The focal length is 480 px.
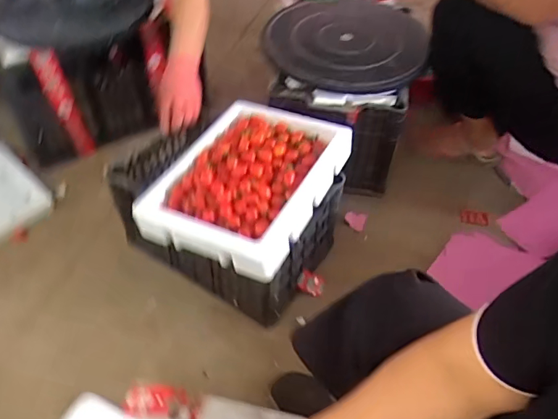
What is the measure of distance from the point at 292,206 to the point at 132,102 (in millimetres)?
617

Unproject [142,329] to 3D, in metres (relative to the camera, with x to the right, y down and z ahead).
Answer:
(-0.270, 0.238, 0.948)

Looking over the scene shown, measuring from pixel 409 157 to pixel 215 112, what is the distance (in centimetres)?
51.7

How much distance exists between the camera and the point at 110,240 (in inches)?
40.80

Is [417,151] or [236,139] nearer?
[236,139]

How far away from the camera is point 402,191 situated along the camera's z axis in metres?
1.175

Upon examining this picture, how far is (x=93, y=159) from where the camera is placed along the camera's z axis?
1111 mm

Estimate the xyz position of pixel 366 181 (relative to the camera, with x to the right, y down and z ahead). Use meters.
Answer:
(0.216, -0.070, 1.184)

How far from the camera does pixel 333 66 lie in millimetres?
1011

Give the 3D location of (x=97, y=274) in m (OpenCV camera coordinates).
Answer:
(-0.379, 0.134, 0.995)

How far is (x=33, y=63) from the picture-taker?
0.992 m

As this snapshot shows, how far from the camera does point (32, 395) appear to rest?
872 millimetres

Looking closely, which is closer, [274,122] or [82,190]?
[274,122]

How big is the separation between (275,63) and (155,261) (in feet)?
1.600

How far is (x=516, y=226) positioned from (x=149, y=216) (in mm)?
766

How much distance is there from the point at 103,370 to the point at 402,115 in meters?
0.778

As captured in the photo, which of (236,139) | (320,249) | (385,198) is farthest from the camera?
(385,198)

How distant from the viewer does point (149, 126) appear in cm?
126.9

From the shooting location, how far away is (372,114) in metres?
0.995

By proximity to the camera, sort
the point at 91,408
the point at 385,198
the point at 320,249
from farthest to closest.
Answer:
1. the point at 385,198
2. the point at 320,249
3. the point at 91,408

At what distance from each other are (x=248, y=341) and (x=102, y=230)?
0.405 metres

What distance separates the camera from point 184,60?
101.7 cm

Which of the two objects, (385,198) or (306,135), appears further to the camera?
(385,198)
